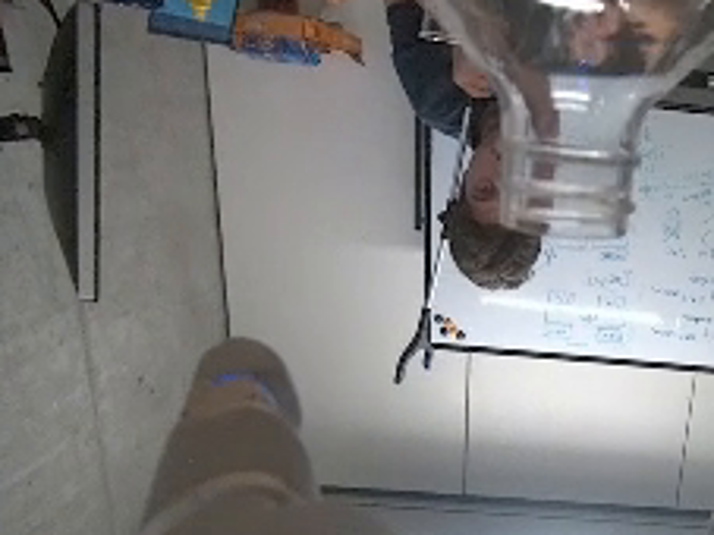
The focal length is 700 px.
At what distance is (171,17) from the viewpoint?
1.901 metres

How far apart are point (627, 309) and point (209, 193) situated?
4.863 feet

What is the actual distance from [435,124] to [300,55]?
2.887 ft

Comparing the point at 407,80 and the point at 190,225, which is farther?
the point at 190,225

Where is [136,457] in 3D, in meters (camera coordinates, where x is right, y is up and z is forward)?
(-0.607, -0.529, 2.307)

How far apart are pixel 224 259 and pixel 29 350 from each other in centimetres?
94.2

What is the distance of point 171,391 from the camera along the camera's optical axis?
2499mm

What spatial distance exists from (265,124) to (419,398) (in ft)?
3.291

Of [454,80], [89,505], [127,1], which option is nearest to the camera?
[127,1]

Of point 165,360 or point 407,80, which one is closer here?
point 407,80

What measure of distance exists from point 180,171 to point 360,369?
0.819m

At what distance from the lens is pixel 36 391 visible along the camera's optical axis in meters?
1.937

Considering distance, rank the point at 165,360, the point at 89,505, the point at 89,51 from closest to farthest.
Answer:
the point at 89,51
the point at 89,505
the point at 165,360

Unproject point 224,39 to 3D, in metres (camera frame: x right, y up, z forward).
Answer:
(-0.295, 0.523, 2.137)

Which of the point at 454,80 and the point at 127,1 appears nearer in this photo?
the point at 127,1

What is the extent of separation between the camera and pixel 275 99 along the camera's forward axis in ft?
8.664

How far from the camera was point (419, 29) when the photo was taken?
61.11 inches

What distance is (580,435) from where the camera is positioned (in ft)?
8.332

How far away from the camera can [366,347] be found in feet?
8.909

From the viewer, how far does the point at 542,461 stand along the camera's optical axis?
8.511 feet

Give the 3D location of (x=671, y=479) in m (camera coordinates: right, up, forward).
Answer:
(1.197, -0.747, 2.457)

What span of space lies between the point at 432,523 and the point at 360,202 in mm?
1090

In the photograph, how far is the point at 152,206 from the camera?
2429 millimetres
